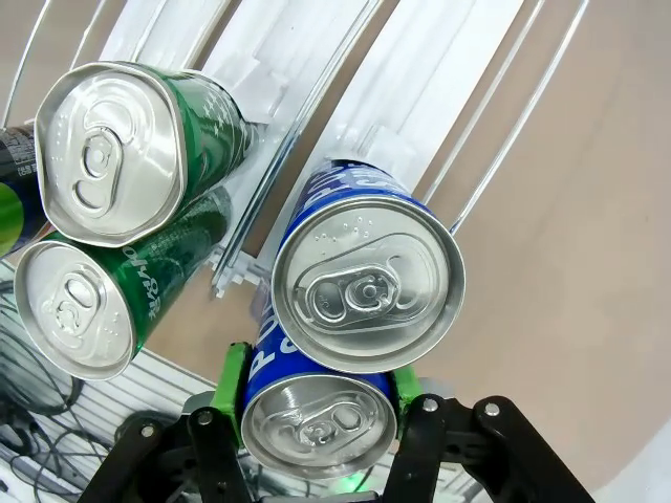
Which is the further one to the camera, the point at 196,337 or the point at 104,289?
the point at 196,337

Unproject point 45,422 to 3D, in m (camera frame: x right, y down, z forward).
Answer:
(-0.507, 0.283, 0.484)

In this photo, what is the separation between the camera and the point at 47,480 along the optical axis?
515 mm

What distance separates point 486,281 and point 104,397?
0.533 m

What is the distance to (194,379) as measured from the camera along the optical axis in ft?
1.494

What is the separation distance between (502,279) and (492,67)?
0.144 m

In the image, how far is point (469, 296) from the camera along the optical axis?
25.7cm

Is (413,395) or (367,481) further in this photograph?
(367,481)

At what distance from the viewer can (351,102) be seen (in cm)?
20.4

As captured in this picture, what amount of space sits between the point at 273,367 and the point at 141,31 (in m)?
0.211

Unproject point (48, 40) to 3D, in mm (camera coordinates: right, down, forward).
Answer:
(-204, -157, 181)

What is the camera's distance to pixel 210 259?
0.790 ft

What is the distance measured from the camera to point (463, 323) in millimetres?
265

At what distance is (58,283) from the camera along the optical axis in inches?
3.80

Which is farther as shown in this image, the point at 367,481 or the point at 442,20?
the point at 367,481

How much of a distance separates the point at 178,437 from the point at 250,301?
161 mm

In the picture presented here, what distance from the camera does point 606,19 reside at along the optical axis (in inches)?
7.25
